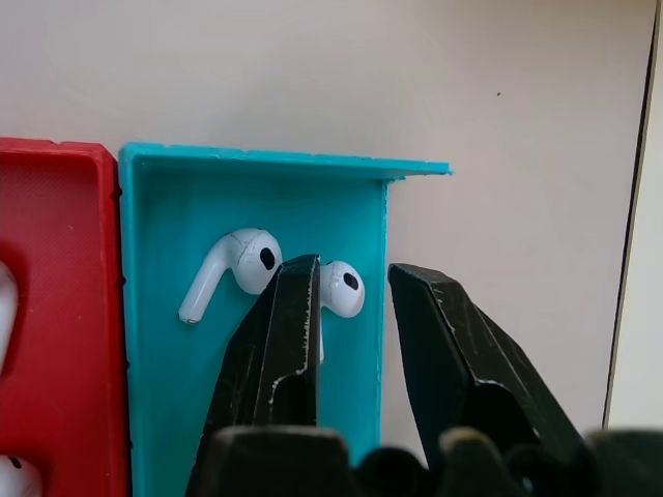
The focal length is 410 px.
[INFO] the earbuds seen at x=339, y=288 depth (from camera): 10 cm
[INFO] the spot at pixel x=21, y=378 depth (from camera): 9 cm
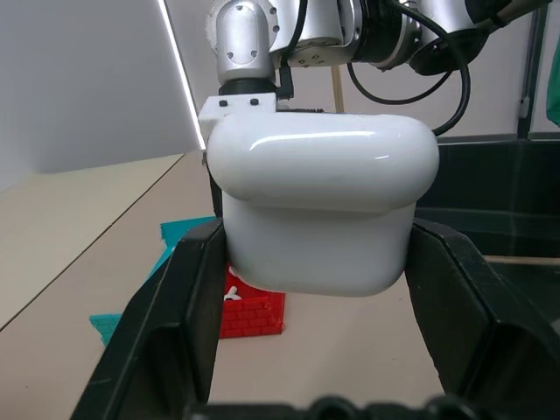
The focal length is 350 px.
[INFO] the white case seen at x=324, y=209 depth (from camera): 8 cm
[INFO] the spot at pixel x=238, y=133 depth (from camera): 7 cm
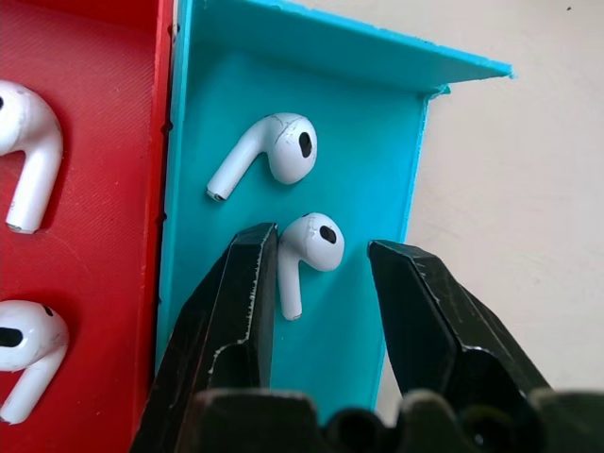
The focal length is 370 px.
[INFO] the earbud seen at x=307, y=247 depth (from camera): 10 cm
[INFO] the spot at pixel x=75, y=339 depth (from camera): 10 cm
